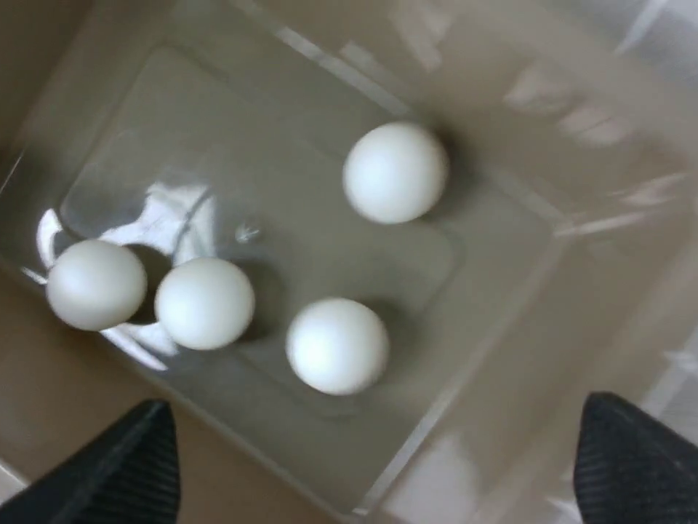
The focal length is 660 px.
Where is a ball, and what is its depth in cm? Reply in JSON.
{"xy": [97, 277], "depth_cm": 28.1}
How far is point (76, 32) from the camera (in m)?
0.310
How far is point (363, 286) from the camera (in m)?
0.298
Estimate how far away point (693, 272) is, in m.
0.195
